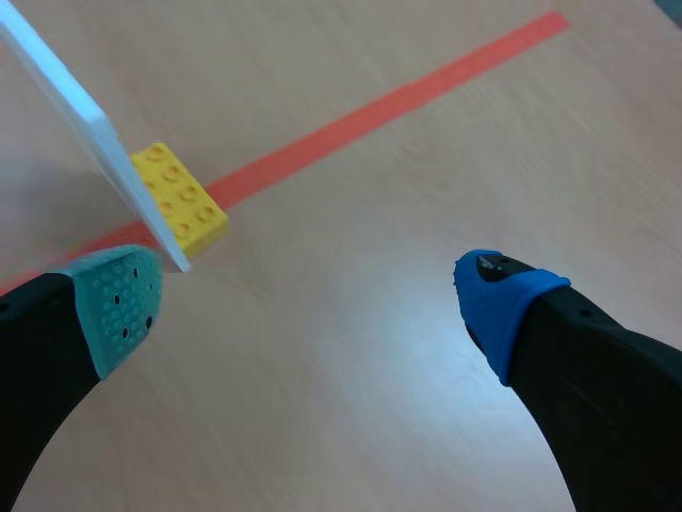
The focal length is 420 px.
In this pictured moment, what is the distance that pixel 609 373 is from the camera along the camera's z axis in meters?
0.069

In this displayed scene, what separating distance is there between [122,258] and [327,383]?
6.55 inches

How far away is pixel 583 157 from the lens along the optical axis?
33.4cm

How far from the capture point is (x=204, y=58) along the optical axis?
11.86 inches

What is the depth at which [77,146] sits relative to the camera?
0.868ft

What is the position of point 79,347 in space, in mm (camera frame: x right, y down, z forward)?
(-59, 21, 91)

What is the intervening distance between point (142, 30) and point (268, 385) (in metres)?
0.267

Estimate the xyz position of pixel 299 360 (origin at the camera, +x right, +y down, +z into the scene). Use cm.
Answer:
(-2.8, 6.3, 24.7)

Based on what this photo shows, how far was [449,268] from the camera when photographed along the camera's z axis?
0.926ft

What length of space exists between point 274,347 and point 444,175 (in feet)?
0.560

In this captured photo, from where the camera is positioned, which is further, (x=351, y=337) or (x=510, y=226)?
(x=510, y=226)

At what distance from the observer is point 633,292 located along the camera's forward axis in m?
0.302

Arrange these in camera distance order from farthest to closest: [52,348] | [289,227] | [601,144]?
[601,144] > [289,227] > [52,348]

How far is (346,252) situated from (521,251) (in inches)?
4.99

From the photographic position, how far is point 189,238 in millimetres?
239

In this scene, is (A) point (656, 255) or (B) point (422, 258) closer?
(B) point (422, 258)

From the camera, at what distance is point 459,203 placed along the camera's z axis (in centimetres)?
30.0

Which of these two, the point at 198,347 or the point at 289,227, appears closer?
the point at 198,347

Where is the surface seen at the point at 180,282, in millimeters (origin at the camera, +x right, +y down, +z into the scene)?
(-100, 17, 249)

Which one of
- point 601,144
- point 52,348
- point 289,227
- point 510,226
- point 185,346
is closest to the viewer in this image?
point 52,348

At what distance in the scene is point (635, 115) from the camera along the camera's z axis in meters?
0.359

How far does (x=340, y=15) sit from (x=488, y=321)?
0.317 meters

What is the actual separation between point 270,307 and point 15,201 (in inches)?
6.54
